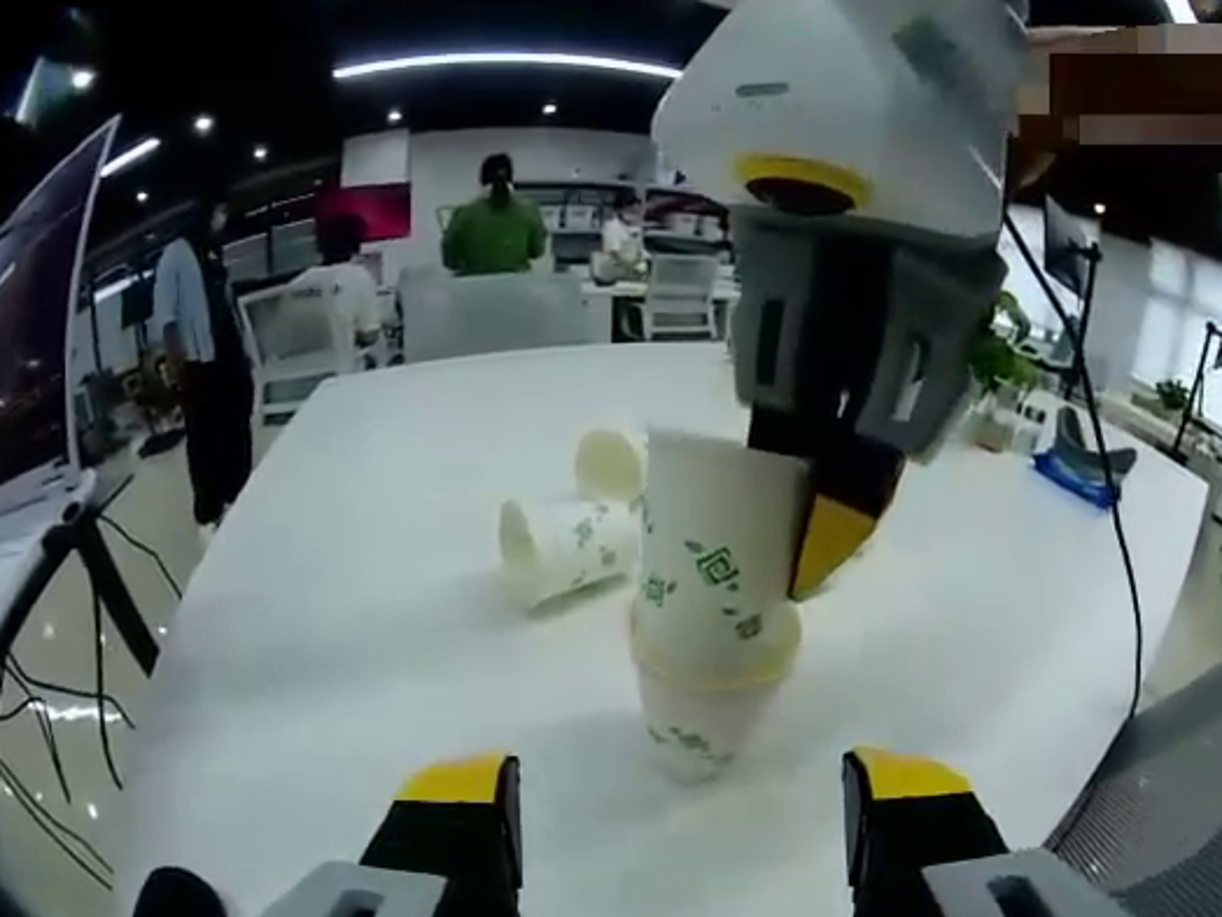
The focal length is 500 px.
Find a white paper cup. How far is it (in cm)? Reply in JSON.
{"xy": [726, 505], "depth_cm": 15.2}
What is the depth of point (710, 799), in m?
0.22
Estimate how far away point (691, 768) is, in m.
0.22
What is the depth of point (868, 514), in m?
0.14
